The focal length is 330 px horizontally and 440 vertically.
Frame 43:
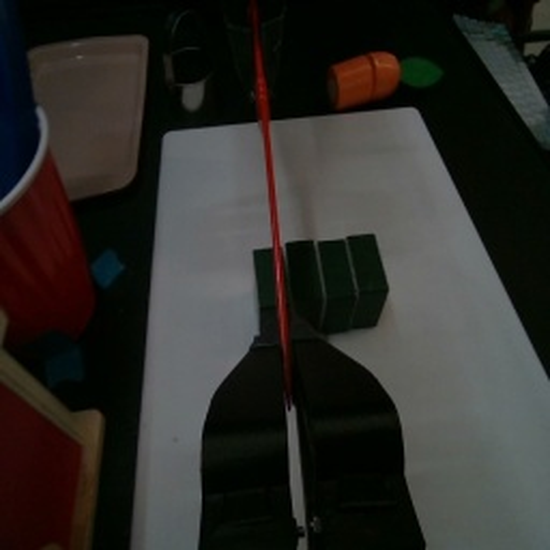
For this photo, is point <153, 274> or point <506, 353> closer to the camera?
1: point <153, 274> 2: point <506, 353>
2
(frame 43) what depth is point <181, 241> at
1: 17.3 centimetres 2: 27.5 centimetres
2
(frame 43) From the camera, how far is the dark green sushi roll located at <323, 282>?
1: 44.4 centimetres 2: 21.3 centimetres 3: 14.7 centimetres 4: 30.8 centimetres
2
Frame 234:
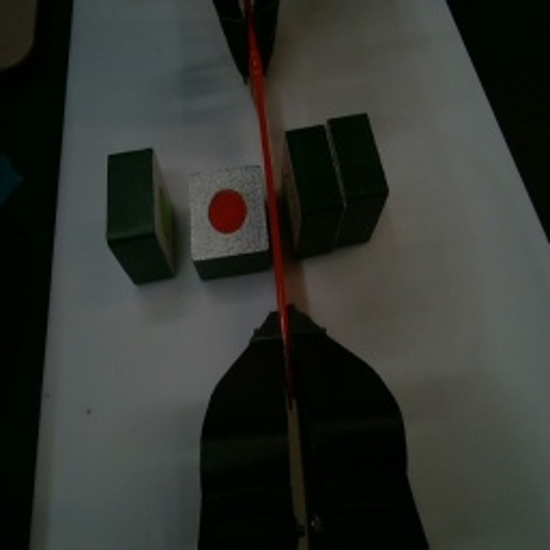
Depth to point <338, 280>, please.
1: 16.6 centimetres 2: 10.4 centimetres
1
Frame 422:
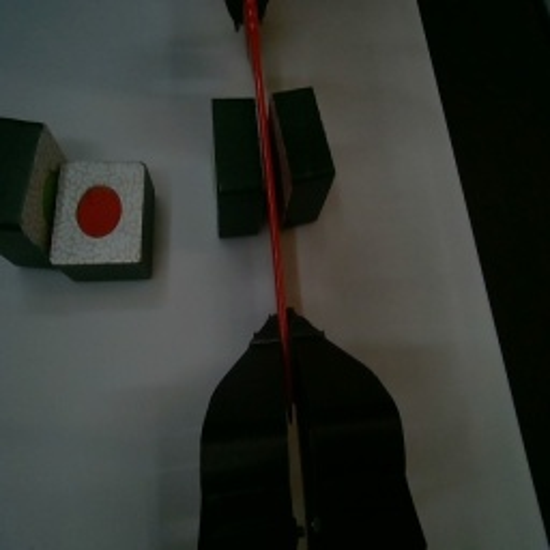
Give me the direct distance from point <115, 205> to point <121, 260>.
1.9 centimetres
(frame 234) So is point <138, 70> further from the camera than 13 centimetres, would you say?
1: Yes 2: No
1
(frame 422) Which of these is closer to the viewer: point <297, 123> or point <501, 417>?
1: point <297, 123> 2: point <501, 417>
1
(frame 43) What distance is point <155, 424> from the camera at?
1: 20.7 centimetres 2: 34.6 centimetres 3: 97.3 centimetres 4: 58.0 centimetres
1
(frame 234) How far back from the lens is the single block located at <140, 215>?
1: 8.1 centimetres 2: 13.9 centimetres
2
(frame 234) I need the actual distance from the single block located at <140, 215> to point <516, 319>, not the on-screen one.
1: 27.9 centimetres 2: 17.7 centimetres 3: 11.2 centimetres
2
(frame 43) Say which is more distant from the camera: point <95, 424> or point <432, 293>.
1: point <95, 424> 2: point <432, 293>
2
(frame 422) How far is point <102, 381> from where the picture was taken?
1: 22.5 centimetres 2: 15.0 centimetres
2
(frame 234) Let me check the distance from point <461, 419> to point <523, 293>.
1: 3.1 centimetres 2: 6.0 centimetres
2
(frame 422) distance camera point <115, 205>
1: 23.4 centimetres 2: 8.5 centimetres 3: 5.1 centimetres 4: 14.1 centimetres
4
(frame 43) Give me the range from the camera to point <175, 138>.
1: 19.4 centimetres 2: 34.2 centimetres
2
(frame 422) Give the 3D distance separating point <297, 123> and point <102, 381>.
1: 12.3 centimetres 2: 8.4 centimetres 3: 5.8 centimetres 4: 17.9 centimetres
1
